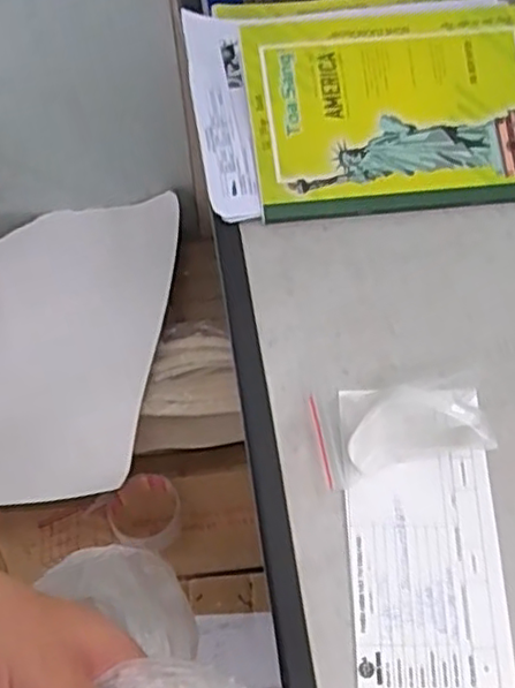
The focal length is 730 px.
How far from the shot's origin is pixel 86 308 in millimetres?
935

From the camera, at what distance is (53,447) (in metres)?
0.861

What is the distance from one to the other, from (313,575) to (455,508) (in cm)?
10.8

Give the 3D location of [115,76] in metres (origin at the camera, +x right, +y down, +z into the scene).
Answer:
(-0.163, -0.307, 0.893)

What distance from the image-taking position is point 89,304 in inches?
36.94

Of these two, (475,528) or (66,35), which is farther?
(66,35)

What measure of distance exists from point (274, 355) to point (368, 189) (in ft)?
0.552

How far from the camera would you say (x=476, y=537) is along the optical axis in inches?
18.64

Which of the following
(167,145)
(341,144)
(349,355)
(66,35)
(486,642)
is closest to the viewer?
(486,642)

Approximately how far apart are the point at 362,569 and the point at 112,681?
20.8 centimetres

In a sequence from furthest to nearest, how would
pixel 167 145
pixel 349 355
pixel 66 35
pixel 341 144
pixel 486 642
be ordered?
pixel 167 145 → pixel 66 35 → pixel 341 144 → pixel 349 355 → pixel 486 642

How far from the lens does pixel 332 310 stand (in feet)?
1.855

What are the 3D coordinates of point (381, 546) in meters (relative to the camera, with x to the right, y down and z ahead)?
(0.083, 0.135, 0.472)

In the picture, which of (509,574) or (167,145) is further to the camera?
(167,145)

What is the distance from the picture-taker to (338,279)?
0.581 meters

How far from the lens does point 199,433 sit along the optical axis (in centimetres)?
88.5

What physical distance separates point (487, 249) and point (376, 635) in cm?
32.1

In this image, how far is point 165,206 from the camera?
3.421 ft

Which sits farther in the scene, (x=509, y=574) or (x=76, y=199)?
(x=76, y=199)

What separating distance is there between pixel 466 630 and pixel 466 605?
0.63 inches

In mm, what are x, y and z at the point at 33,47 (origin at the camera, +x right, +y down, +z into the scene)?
(-236, -311, 824)

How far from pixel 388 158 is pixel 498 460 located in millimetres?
266

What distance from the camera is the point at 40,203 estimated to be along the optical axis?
3.304 ft
